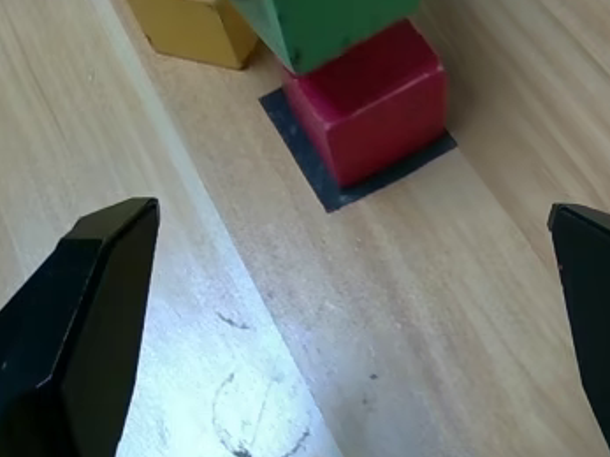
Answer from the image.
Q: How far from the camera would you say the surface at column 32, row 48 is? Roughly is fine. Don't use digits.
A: Twenty-eight centimetres
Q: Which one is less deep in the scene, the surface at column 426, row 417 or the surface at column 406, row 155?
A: The surface at column 426, row 417
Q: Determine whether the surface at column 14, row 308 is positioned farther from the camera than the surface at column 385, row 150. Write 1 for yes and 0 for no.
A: 0
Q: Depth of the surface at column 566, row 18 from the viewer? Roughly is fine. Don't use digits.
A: Twenty-four centimetres
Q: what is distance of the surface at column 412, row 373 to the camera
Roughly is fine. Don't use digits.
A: Twenty centimetres
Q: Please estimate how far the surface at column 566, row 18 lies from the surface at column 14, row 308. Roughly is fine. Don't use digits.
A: Twenty-two centimetres
